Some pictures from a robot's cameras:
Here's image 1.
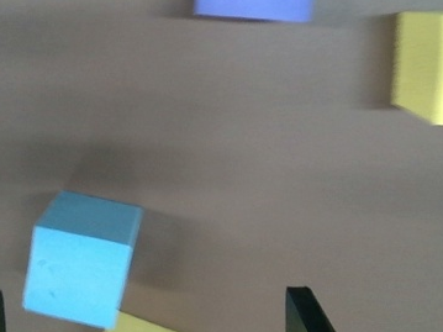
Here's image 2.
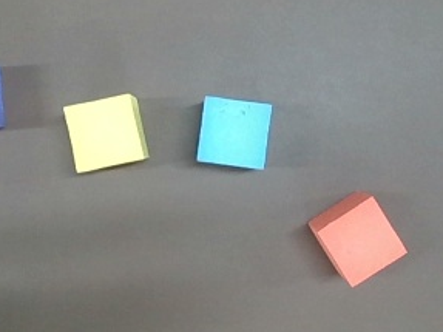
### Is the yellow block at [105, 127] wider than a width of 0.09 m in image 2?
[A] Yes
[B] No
[B] No

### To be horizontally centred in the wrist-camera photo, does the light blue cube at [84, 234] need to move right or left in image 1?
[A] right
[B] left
[A] right

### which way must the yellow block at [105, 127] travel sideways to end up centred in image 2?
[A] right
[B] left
[A] right

